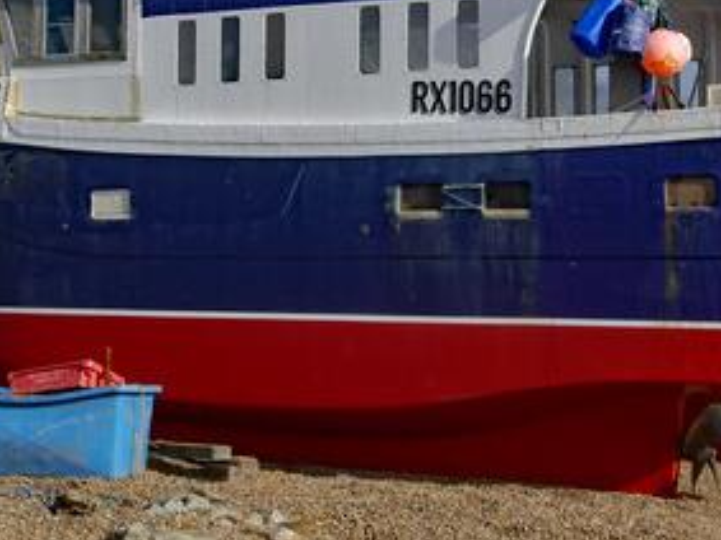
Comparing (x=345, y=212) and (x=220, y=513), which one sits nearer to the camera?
(x=220, y=513)

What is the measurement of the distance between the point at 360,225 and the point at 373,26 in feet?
5.09

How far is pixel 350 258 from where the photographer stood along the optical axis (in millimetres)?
12295

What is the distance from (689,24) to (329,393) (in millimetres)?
4538

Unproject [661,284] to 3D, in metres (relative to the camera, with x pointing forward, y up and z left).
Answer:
(11.21, -0.09, -2.01)

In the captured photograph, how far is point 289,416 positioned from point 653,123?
3.62 meters

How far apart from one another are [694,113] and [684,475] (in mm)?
3345

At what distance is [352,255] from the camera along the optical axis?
12286 millimetres

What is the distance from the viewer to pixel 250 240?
499 inches

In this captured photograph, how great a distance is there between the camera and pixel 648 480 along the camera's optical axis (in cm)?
1170

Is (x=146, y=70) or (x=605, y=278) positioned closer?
(x=605, y=278)

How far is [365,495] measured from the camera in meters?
11.3

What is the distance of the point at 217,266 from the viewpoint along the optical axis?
1287 centimetres

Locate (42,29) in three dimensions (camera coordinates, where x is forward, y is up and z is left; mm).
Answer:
(14516, 2082, 2751)

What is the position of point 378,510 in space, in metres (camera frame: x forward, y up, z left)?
(10.74, -1.52, -0.12)

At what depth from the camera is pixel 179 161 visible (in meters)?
13.0

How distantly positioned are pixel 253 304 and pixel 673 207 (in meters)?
3.39

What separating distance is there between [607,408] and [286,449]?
2.65m

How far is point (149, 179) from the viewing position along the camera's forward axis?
1312cm

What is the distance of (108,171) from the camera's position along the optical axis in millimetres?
13335
